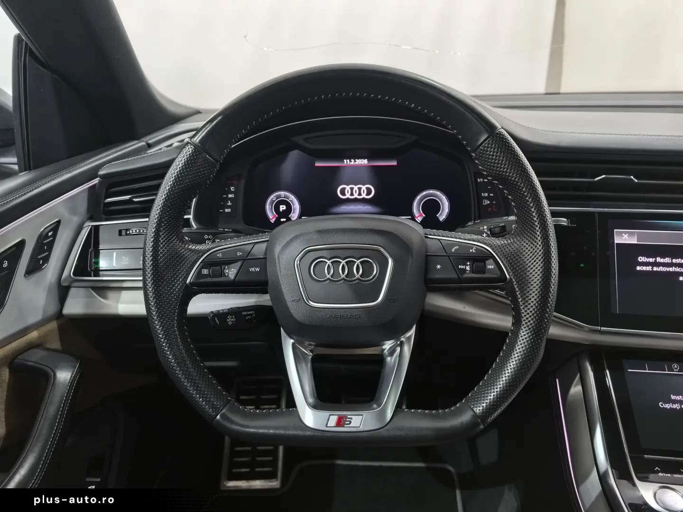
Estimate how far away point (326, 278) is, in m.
0.44
